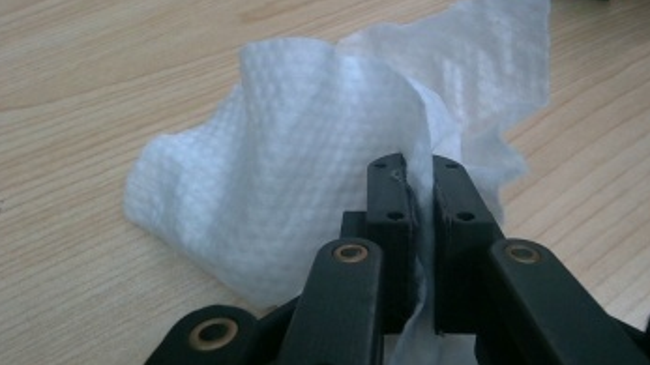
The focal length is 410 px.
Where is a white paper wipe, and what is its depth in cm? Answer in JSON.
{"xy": [244, 186], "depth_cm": 9.9}
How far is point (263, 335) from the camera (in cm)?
6.1
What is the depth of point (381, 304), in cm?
6.0
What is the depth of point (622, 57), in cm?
16.6
